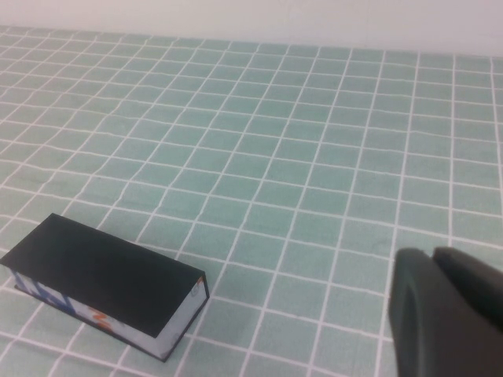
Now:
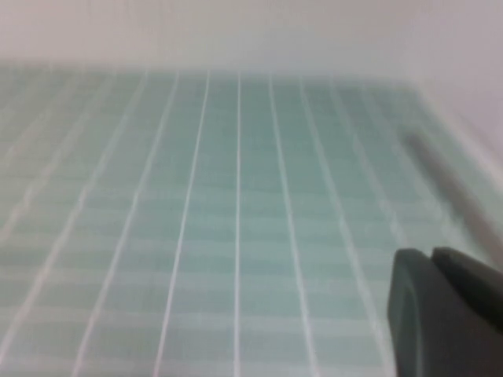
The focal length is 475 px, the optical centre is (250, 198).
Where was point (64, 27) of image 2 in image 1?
[276, 13]
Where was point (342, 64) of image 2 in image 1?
out of view
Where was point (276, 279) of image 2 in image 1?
hidden
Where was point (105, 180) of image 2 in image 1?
[315, 199]
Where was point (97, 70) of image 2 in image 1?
[304, 55]
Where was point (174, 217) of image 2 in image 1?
[383, 253]
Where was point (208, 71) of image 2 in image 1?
[420, 54]
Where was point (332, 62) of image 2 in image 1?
out of view
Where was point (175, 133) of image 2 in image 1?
[383, 142]
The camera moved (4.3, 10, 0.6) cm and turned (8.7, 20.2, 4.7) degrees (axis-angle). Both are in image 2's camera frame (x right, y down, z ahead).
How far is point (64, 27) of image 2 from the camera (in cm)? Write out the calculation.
Same point in image 1: (276, 13)
Lens distortion: small
With the camera's turn undone = (276, 13) rotated by (-8.7, -20.2, -4.7) degrees = (94, 91)
Shift in y = 91 - 27 = 64 px
Pixels from centre = 91 - 198 = -107 px
Depth = (focal length * move down - pixels from centre * move ahead) / shift = (475 * 10 - (-107) * 0.6) / 64 = (4750 - (-64.2)) / 64 = 4814.2 / 64 = 75.2 cm
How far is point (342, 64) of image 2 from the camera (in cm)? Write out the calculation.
Same point in image 1: out of view, so can't triangulate
Depth ~ 80.0 cm
